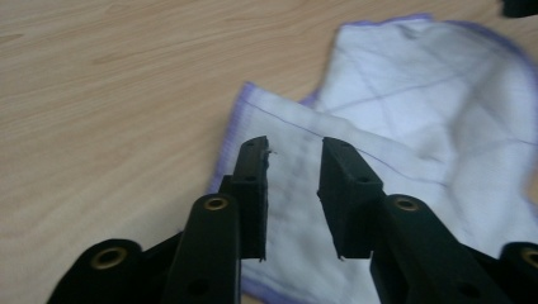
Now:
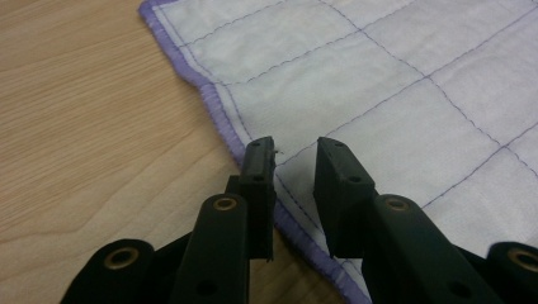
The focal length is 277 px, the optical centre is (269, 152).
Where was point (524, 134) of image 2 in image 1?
hidden
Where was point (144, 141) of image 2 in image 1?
[83, 167]
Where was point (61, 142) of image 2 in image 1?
[13, 166]
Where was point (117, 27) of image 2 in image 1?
[68, 73]
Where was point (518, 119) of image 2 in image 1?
hidden
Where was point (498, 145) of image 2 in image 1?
hidden
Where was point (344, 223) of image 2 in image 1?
on the gripper
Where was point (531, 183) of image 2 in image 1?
hidden
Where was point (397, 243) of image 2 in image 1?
on the gripper
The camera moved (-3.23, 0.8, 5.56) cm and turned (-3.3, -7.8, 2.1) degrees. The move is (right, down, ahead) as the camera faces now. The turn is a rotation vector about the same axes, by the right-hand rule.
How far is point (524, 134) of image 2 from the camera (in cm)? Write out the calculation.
In image 1: hidden, so can't triangulate
Estimated depth ~ 12.1 cm
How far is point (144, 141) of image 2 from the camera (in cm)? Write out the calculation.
In image 1: (83, 167)
Lens distortion: small
Without the rotation = (83, 167) rotated by (3.3, 7.8, -2.1) degrees = (134, 156)
Shift in y = 156 - 141 = 15 px
Pixels from centre = 156 - 152 = 4 px
Depth = (focal length * move down - pixels from centre * move ahead) / shift = (277 * 0.8 - 4 * 5.56) / 15 = (221.6 - 22.24) / 15 = 199.36 / 15 = 13.3 cm
